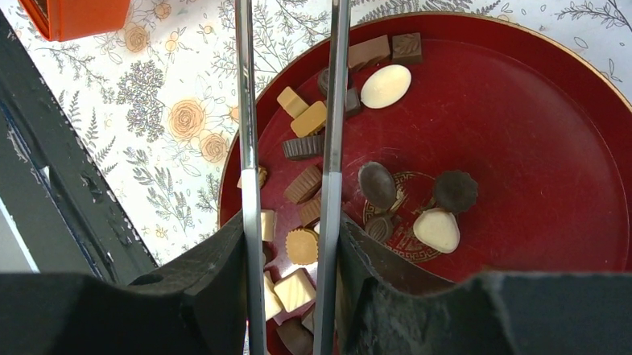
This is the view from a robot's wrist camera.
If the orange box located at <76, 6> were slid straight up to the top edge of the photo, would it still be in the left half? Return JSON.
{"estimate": "yes"}

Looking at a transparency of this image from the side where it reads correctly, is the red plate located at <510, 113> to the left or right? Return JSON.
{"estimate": "right"}

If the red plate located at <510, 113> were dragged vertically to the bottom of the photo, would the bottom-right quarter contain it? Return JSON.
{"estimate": "yes"}

